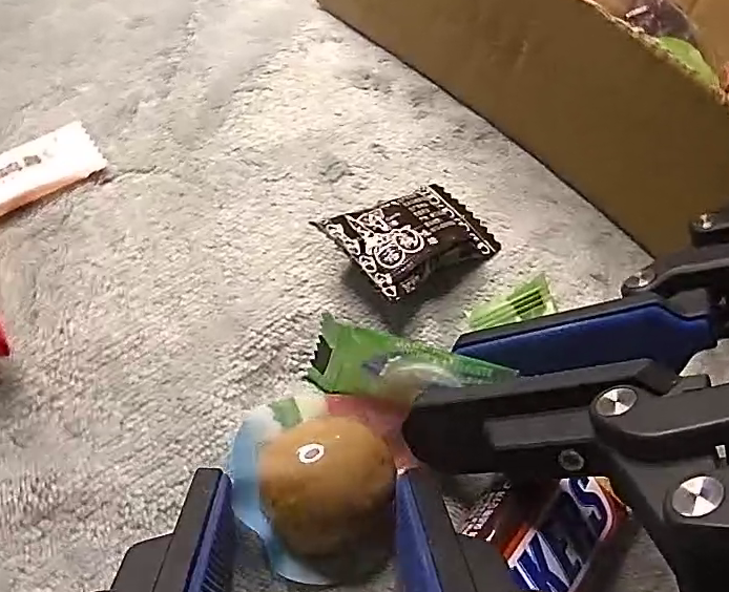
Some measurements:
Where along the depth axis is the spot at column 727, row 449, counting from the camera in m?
0.075 m
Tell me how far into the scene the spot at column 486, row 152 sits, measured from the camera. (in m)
0.207 m
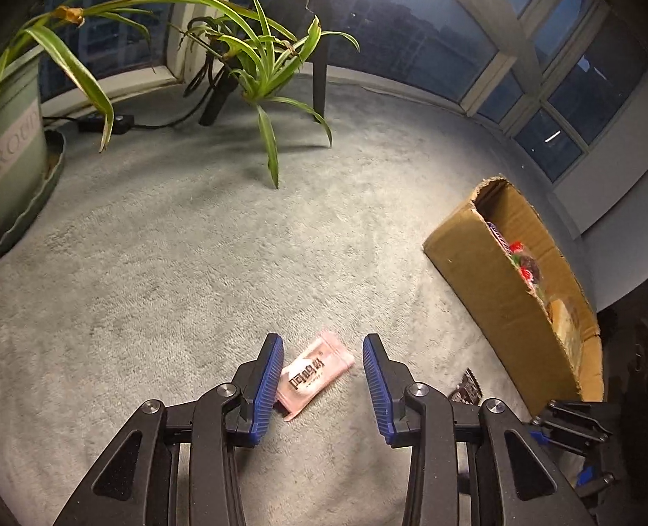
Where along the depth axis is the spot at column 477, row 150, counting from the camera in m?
0.492 m
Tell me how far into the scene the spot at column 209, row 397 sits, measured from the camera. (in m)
0.072 m
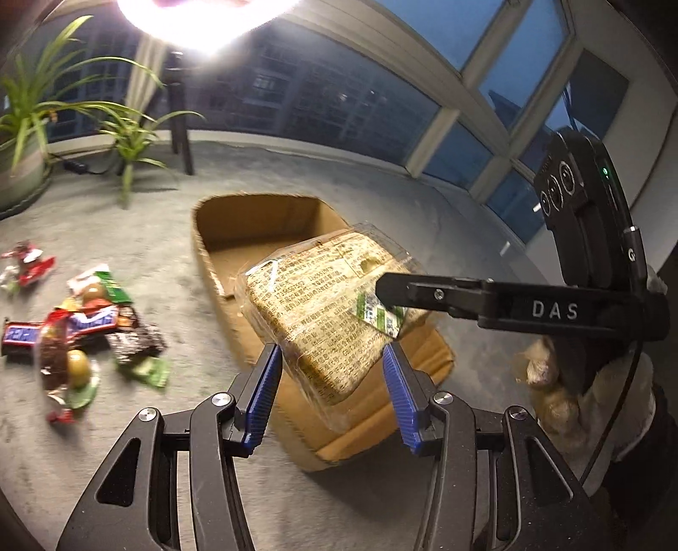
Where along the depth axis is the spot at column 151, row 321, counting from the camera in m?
0.190 m
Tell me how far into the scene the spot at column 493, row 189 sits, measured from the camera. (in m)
1.264 m
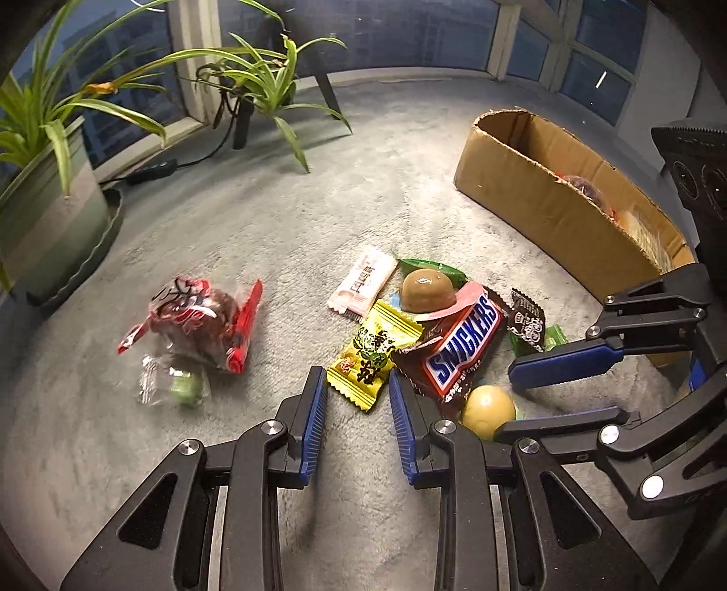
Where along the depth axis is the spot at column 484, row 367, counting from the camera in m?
0.134 m
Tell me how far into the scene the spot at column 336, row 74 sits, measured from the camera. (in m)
0.385 m
